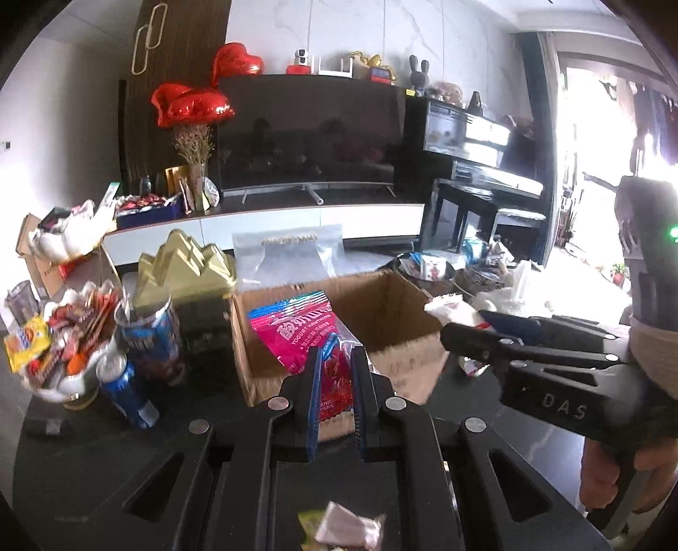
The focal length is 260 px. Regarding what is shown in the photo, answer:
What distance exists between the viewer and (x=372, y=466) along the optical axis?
265mm

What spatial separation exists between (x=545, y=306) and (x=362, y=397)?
0.572 meters

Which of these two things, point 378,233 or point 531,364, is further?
point 378,233

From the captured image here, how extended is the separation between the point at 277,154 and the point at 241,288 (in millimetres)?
1222

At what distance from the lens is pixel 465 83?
1.437 metres

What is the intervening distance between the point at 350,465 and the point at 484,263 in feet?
1.771

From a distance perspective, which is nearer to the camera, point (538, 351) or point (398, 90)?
point (538, 351)

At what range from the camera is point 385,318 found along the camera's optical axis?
410mm

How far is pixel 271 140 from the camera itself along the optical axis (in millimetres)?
1315

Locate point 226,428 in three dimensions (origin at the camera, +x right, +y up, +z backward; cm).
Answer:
(-3.4, -4.3, -6.7)

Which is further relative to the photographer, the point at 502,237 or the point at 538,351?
the point at 502,237

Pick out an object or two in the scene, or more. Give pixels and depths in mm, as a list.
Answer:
- low white media cabinet (271,222): 1297 mm
- pink packet (296,335): 134 mm
- large dark television (309,131): 1344 mm
- upright black piano (474,144): 1518 mm

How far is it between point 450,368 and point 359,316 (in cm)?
18.9

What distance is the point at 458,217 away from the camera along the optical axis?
5.929 feet

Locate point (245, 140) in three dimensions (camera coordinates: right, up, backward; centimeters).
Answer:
(-52.2, 85.0, -126.2)

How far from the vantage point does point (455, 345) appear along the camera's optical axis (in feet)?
0.466

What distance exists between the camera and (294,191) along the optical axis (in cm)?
153.9

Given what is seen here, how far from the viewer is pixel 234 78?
3.323ft
